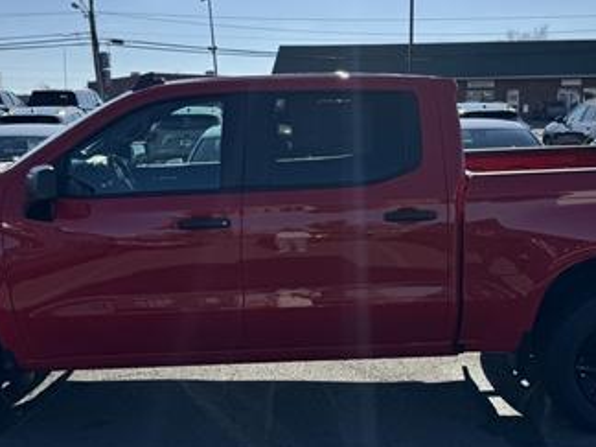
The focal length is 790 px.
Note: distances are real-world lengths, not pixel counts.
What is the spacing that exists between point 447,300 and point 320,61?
42853 mm

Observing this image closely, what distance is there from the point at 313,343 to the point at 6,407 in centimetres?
209

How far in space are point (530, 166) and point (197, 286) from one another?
110 inches

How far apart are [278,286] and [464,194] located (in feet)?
3.64

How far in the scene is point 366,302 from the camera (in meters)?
4.28

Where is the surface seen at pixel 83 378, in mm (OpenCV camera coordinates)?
(-1522, 1099, 5622)

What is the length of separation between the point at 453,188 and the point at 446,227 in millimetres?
212

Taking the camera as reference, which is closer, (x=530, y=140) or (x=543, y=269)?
(x=543, y=269)

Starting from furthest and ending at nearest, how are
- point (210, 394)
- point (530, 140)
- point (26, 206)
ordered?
point (530, 140)
point (210, 394)
point (26, 206)

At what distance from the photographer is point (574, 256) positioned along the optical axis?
14.1 ft

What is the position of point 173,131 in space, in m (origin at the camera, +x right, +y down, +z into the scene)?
(-0.68, -0.51, 4.43)

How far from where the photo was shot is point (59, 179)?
422cm

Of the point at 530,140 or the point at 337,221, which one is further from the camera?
the point at 530,140

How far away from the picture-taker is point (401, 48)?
160 ft

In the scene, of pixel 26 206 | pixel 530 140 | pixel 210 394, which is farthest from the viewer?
pixel 530 140

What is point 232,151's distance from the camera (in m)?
4.28

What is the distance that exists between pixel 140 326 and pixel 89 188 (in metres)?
0.78

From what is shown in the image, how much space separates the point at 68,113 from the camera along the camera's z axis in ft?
57.0

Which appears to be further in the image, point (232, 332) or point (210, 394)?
point (210, 394)

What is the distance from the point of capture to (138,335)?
14.1 feet

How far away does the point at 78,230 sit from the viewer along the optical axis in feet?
13.6

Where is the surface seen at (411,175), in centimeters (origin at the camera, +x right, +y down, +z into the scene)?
(61, -25, 427)

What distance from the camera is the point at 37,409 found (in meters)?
5.03
